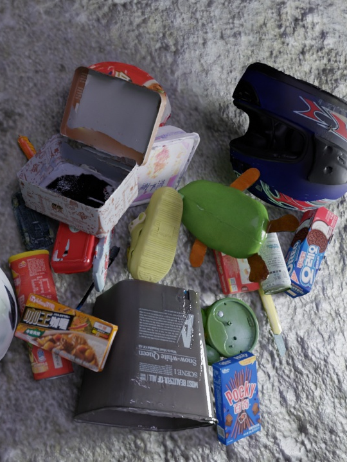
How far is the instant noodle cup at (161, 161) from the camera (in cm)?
111.9
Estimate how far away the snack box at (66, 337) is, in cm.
92.7
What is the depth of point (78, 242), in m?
1.015
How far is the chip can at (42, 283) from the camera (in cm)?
99.9
